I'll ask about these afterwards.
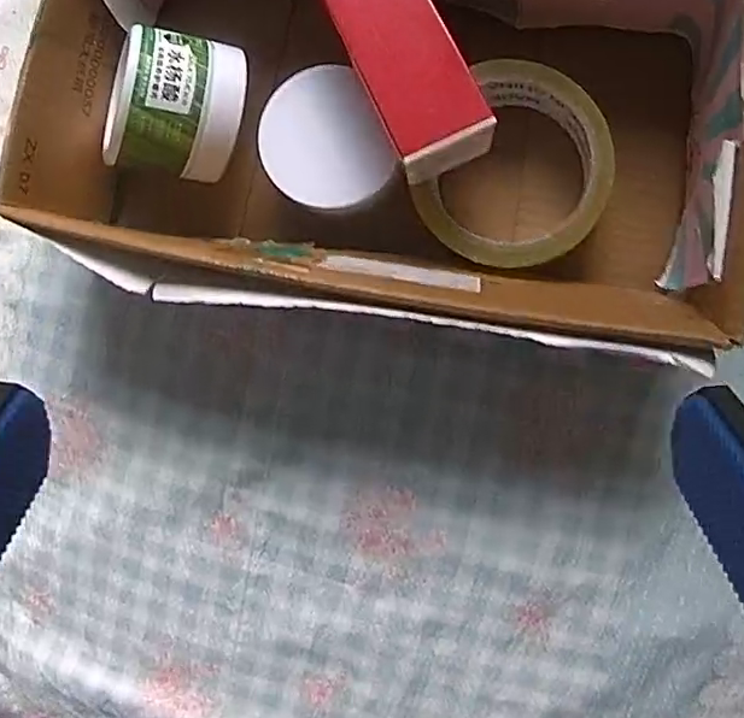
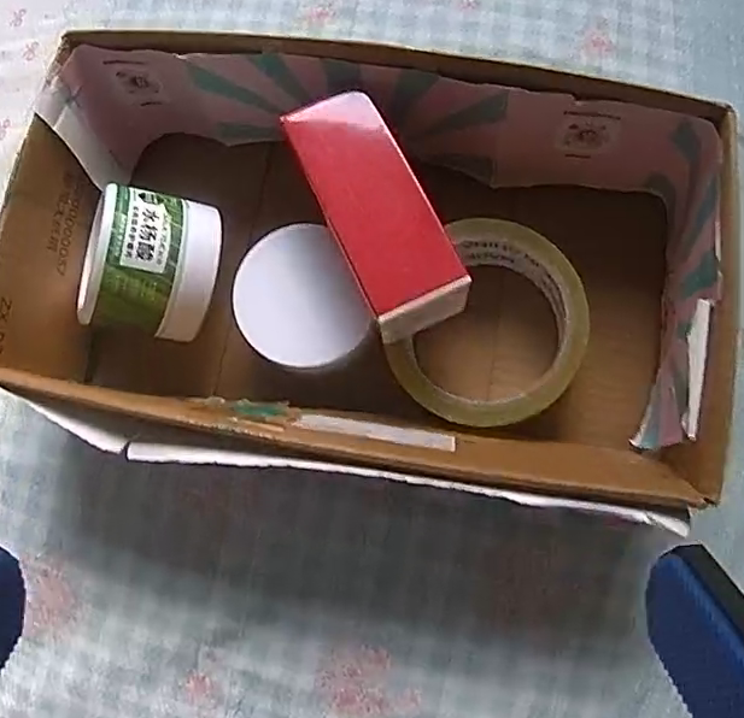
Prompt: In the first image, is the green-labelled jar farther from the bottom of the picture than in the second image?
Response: yes

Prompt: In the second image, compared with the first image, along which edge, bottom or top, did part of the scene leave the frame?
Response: bottom

